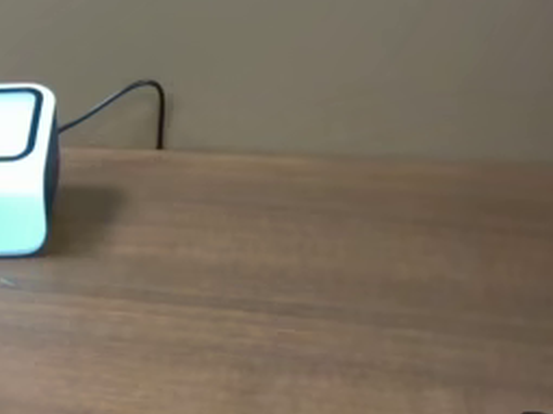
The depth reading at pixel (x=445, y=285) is forty-six centimetres.
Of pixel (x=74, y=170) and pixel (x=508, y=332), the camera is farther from pixel (x=74, y=170).
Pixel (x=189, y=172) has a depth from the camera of sixty centimetres.
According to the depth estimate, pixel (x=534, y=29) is fifty-eight centimetres from the camera.
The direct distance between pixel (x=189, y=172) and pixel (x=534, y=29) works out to thirty centimetres.
